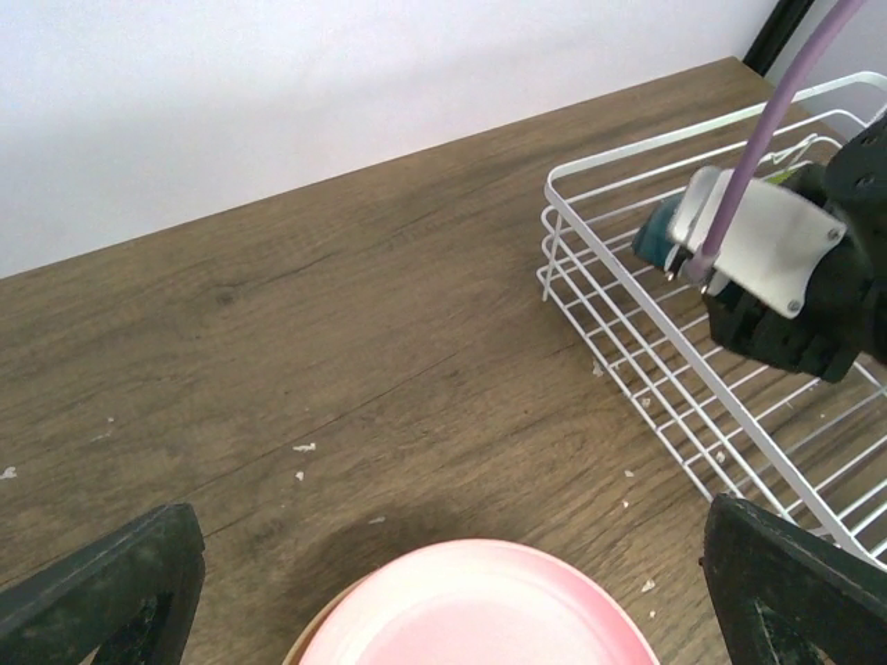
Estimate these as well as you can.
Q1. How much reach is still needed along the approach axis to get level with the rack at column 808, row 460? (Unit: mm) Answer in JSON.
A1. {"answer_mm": 264}

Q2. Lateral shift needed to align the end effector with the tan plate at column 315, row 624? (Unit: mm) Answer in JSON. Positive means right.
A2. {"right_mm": -72}

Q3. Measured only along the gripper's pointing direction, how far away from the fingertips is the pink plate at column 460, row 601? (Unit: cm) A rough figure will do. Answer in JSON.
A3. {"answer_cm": 14}

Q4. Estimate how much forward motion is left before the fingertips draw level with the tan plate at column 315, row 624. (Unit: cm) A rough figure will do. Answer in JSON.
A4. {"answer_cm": 13}

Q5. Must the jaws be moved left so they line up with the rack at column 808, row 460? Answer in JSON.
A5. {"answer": false}

